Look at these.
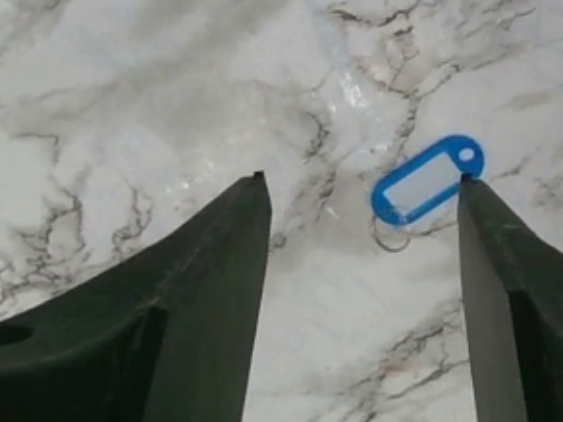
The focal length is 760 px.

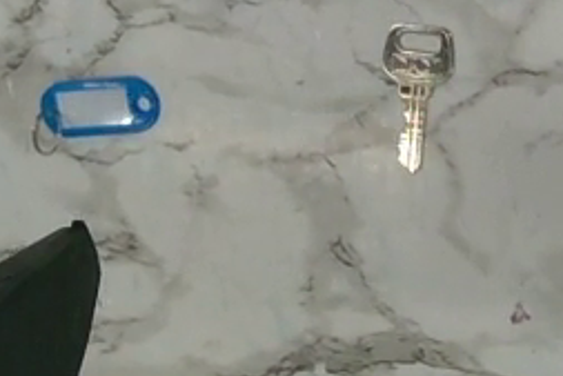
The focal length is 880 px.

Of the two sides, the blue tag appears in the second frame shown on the left.
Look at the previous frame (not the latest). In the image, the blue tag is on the right.
